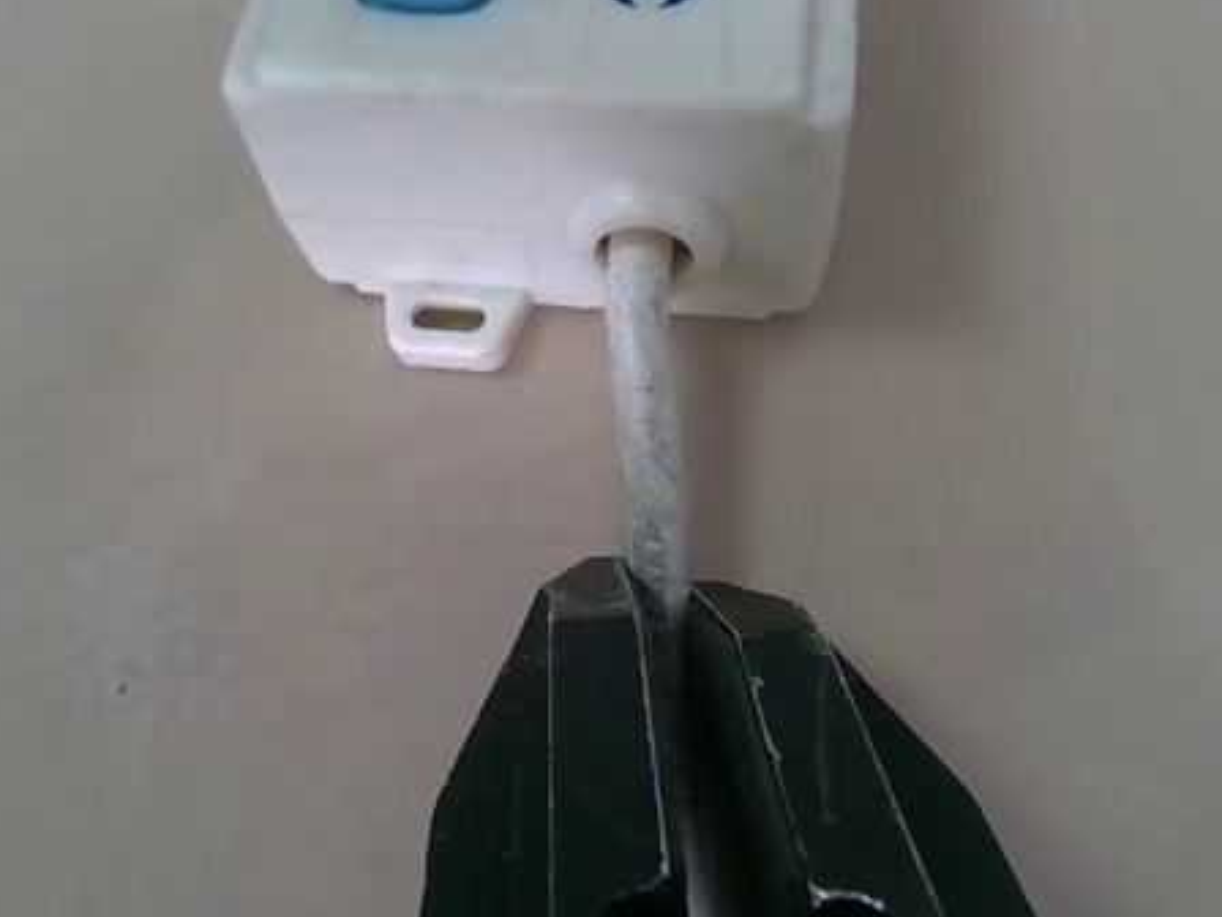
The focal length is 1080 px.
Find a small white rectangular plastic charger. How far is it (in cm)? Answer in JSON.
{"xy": [519, 53], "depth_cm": 9.8}
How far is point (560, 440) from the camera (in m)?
0.12
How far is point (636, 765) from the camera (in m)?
0.07
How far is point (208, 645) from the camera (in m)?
0.12
